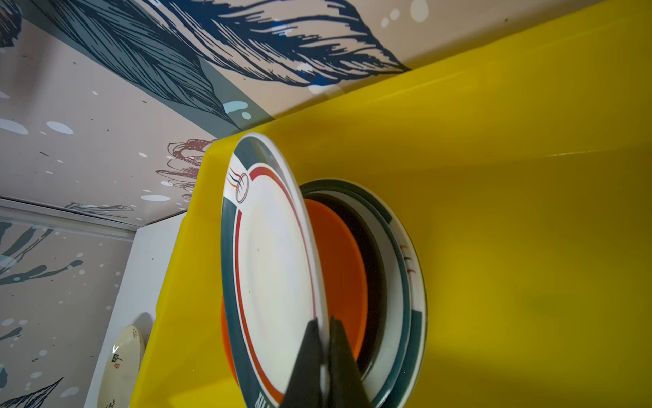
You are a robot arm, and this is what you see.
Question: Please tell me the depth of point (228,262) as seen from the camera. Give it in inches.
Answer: Maybe 9 in.

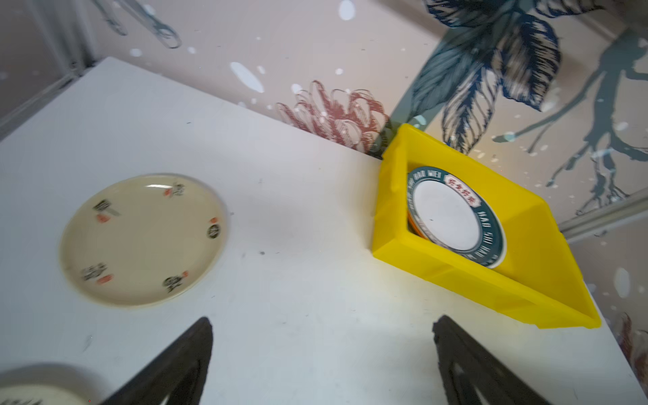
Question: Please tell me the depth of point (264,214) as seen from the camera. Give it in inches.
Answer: Maybe 14 in.

